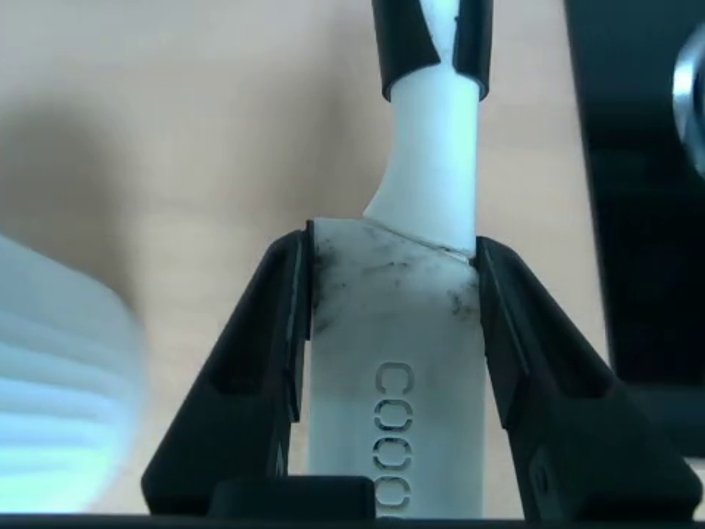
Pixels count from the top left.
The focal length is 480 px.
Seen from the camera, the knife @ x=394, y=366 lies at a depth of 12 centimeters.
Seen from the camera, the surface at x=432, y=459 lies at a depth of 12 centimeters.
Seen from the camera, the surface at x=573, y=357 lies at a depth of 9 centimeters.
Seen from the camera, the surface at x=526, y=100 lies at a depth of 41 centimeters.
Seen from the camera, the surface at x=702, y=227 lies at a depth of 36 centimeters.
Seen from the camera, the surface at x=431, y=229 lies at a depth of 13 centimeters.
